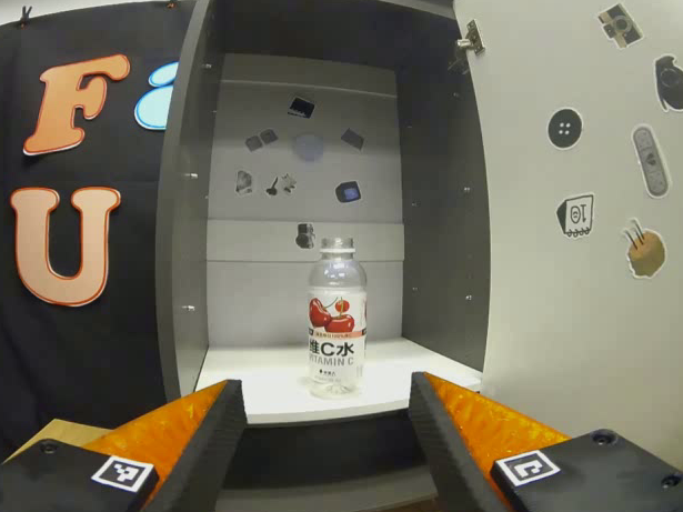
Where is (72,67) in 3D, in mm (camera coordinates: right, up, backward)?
(-726, 558, -619)

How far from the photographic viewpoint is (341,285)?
37.3 cm

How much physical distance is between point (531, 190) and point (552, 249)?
0.075 m

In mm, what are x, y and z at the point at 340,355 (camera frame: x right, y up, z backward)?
(0, -125, -375)

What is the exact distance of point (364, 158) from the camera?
0.654 m

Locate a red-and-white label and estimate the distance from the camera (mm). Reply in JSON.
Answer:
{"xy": [335, 317], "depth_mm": 370}

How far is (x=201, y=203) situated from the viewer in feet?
1.567

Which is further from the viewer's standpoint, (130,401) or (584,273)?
(130,401)

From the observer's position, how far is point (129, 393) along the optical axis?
26.60 inches

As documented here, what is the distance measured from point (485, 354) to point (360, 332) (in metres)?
0.161

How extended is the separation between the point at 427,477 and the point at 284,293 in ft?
1.397

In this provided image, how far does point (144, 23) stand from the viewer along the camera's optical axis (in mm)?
680

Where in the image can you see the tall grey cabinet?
(181,183)

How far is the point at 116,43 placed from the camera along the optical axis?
65.9cm

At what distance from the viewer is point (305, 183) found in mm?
625

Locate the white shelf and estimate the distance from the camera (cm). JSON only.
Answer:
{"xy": [268, 384], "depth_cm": 40.6}

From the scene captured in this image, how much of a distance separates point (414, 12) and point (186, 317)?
21.51 inches

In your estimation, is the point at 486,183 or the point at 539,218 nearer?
the point at 539,218

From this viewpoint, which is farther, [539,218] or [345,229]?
[345,229]

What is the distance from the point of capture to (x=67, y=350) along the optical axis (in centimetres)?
63.4
